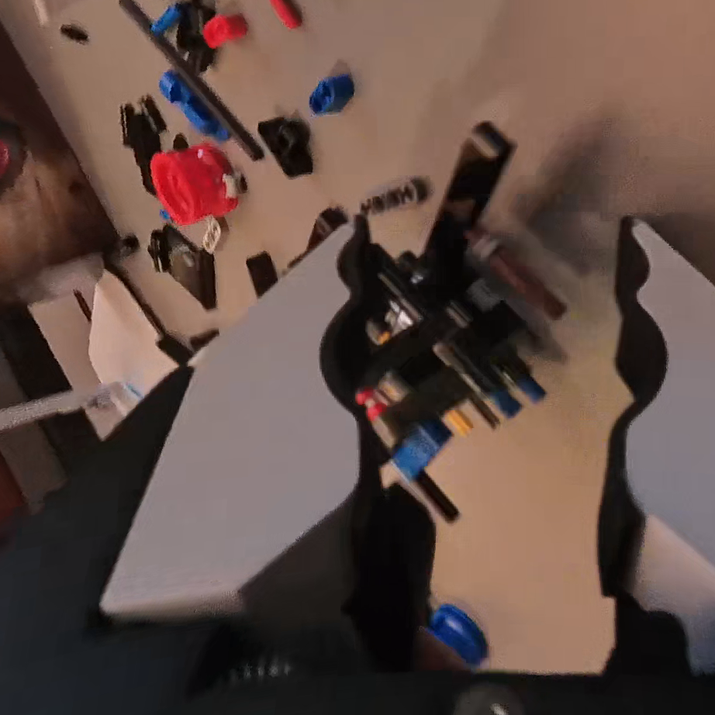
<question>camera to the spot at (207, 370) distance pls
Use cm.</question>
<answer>approx. 10 cm</answer>
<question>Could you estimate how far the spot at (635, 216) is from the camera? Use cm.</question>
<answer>approx. 14 cm</answer>
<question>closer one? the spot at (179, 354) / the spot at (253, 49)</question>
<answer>the spot at (253, 49)</answer>
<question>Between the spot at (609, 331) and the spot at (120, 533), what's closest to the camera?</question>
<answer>the spot at (120, 533)</answer>
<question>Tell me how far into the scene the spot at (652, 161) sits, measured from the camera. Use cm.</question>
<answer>approx. 13 cm</answer>
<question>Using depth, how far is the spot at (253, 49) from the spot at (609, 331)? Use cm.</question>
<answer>approx. 16 cm</answer>
